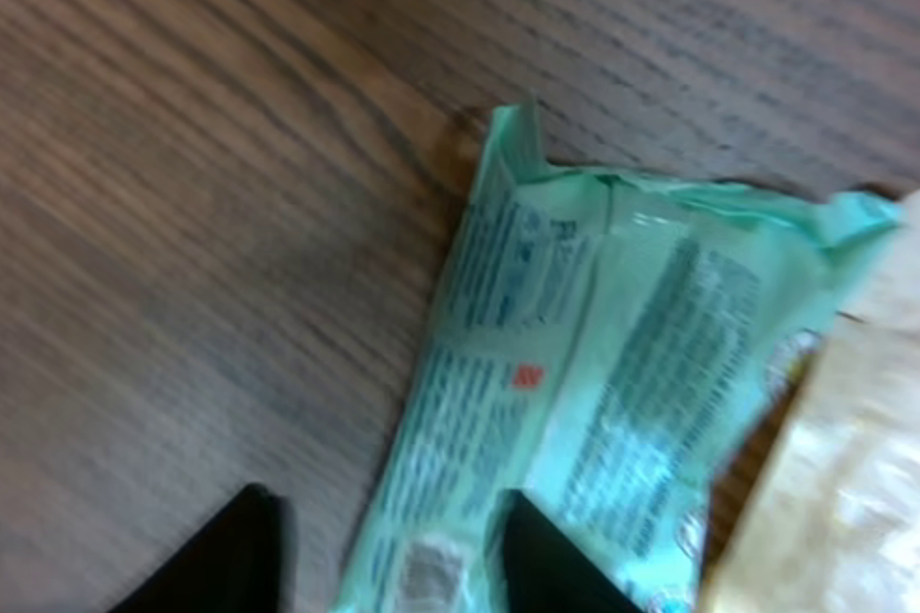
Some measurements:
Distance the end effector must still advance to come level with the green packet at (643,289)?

Looks like 0.032m.

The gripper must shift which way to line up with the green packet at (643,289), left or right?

The green packet at (643,289)? right.

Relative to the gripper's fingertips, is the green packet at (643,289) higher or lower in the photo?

The green packet at (643,289) is higher in the photo.

